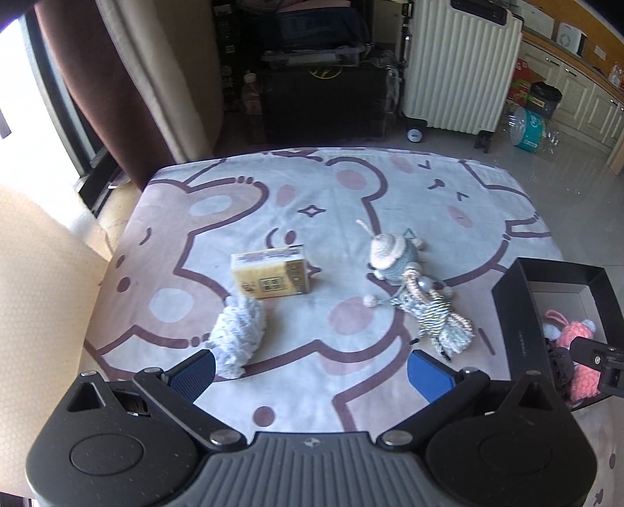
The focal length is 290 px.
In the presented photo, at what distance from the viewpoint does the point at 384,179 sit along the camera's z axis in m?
0.426

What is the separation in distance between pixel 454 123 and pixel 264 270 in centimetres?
84.4

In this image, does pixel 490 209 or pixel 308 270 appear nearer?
pixel 308 270

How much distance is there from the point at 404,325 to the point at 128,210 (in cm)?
56.0

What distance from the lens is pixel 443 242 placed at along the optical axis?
0.357 metres

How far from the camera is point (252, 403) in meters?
0.258

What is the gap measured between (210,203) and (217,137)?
453 mm

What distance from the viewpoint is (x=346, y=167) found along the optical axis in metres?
0.438

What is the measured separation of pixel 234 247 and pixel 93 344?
0.235 m

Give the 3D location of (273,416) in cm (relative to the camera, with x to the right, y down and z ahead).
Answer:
(-3.5, 12.2, 25.0)

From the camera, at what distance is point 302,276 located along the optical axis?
11.56 inches

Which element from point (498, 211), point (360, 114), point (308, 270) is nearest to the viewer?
point (308, 270)

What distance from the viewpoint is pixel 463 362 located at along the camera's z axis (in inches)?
10.60

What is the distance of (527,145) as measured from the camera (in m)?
0.796

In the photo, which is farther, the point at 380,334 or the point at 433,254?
the point at 433,254

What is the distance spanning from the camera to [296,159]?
0.446 meters

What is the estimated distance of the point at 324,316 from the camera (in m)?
0.303

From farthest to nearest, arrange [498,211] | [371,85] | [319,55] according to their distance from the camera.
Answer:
[371,85] → [319,55] → [498,211]

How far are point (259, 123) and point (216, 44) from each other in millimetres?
303

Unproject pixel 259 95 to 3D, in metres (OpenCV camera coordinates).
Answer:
(-0.135, -0.499, 0.642)

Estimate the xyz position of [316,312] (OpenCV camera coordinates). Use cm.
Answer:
(0.6, 2.9, 30.6)

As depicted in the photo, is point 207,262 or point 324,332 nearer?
point 324,332

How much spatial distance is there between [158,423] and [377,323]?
26.1 centimetres
